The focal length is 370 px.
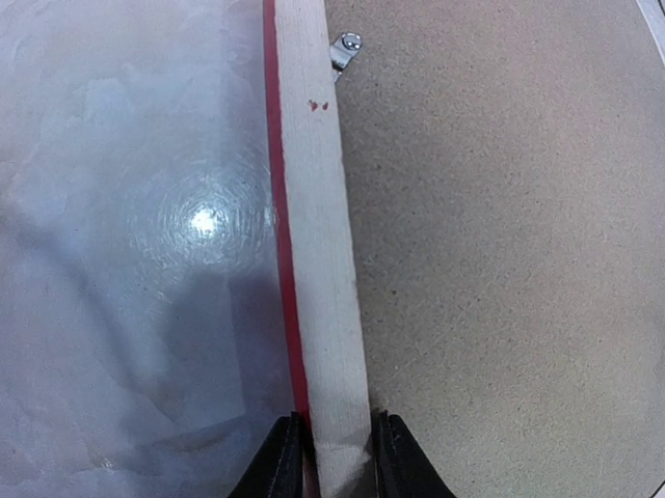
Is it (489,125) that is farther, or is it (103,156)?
(489,125)

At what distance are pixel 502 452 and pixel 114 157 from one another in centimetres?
16.3

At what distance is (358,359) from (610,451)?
6.96 inches

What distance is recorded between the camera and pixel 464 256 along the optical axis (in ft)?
0.379

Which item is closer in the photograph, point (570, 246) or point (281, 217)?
point (281, 217)

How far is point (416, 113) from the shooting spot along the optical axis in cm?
11.8

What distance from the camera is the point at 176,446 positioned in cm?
8.9

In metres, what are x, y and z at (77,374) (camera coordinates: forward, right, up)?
(0.082, -0.072, -0.035)

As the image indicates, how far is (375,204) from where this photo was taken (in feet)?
0.367

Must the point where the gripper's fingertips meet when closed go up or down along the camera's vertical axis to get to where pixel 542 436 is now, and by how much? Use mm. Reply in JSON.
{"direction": "down", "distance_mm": 25}

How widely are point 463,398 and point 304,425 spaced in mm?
56

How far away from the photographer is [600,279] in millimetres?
138

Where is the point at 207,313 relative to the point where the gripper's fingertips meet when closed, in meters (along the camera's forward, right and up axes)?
(0.002, -0.036, 0.033)

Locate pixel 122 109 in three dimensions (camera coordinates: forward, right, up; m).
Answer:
(0.092, -0.064, 0.042)

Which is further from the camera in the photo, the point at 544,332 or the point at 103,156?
the point at 544,332

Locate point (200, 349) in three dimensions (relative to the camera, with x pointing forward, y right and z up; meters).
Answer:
(0.094, -0.037, -0.027)

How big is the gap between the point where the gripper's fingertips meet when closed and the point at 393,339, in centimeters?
3.1

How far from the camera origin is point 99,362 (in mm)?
85

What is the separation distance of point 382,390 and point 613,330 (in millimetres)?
130

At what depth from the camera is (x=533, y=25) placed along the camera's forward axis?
14.2 cm

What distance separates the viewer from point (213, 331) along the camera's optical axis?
3.78 inches

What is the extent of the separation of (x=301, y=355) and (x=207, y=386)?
3.3 cm

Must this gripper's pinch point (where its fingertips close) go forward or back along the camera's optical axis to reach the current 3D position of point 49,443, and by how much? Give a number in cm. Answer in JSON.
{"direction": "back", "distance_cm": 1.8}

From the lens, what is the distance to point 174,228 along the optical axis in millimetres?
95

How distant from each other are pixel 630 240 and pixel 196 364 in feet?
0.668
